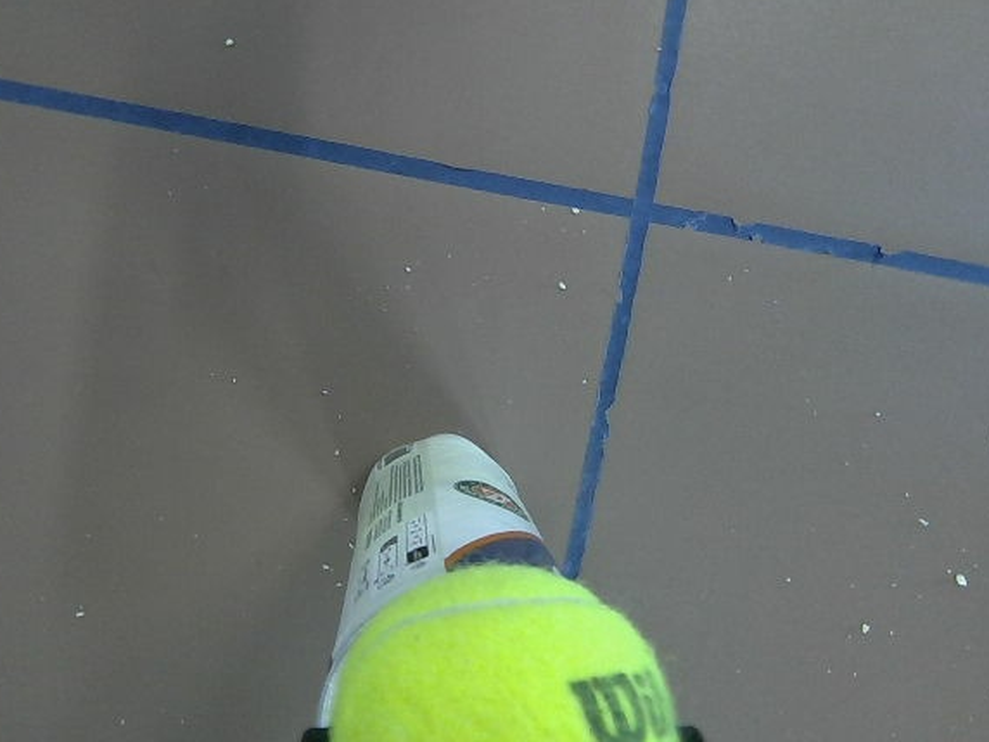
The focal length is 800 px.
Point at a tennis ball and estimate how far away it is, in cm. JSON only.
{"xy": [491, 651], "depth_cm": 14.6}
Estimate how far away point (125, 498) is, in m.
0.400
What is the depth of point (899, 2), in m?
0.401
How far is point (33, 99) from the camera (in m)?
0.385
